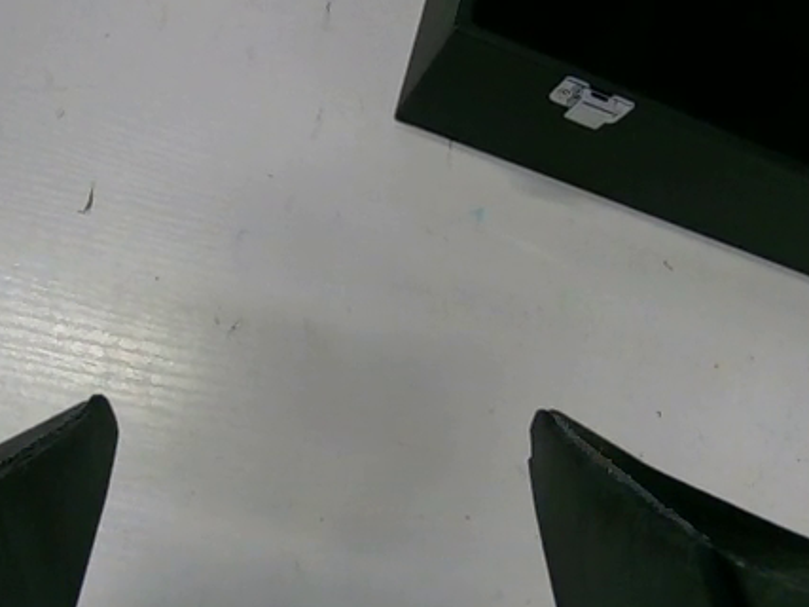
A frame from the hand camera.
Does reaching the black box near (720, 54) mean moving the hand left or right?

right

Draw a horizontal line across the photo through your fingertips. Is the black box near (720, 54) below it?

no

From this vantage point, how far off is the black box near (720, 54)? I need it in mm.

348 mm

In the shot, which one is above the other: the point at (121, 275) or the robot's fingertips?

the point at (121, 275)

